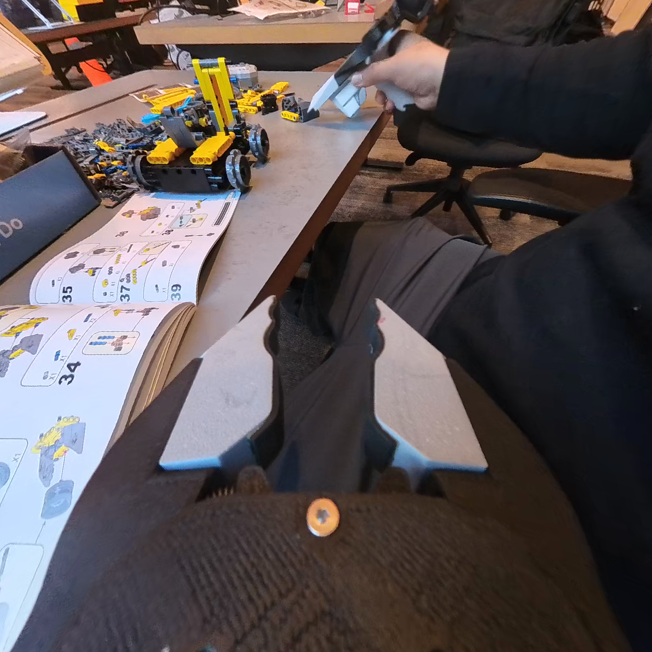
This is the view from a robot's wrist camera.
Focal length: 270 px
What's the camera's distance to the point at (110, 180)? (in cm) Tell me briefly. Maybe 33.1cm.
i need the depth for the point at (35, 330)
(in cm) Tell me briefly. 16.4cm or so.
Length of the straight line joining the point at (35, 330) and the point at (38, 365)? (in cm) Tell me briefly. Close to 3.0cm.
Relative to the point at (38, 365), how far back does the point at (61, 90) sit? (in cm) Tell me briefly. Estimated 334.7cm.
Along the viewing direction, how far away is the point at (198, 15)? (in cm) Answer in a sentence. It's about 83.0cm away.
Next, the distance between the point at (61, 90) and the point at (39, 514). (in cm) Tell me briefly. 560.6cm
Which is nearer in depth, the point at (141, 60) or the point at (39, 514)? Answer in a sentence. The point at (39, 514) is nearer.
